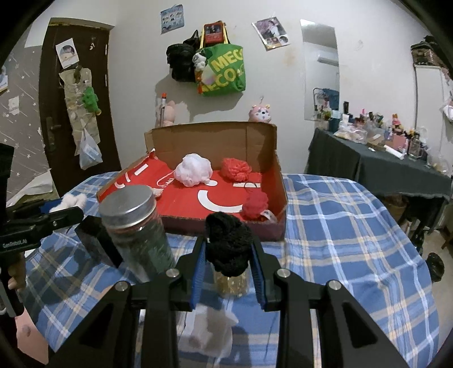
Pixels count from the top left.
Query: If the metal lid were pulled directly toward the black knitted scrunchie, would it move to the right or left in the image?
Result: Right
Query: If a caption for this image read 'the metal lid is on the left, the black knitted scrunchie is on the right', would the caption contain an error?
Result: No
